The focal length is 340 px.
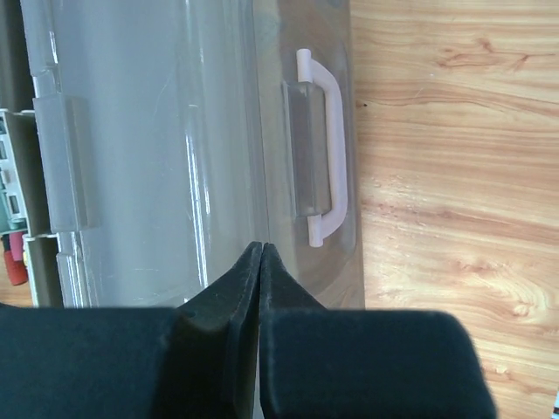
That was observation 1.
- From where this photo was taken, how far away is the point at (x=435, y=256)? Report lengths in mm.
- 390 mm
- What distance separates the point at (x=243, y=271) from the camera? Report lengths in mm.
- 107 mm
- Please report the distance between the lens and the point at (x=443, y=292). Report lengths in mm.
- 392 mm
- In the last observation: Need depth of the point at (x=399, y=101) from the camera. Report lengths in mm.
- 381 mm
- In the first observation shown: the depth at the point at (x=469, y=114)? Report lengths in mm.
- 365 mm
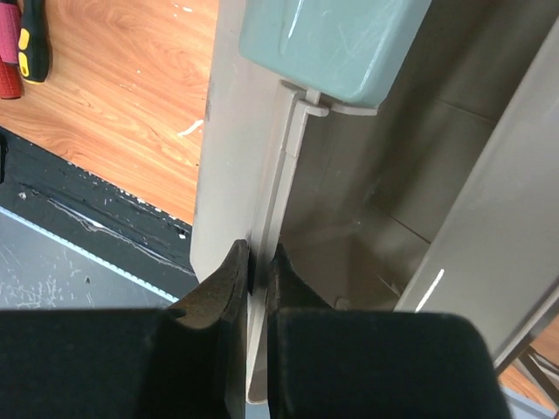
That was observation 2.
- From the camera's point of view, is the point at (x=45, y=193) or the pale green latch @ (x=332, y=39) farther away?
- The point at (x=45, y=193)
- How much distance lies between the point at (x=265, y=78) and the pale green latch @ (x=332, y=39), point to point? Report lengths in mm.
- 38 mm
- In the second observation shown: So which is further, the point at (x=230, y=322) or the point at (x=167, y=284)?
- The point at (x=167, y=284)
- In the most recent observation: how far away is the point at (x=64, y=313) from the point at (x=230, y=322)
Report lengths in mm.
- 36 mm
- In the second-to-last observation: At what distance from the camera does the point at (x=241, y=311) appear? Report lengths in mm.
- 76 mm
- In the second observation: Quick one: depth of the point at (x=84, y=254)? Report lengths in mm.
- 461 mm
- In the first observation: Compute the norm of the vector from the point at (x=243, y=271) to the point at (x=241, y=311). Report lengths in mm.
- 31 mm
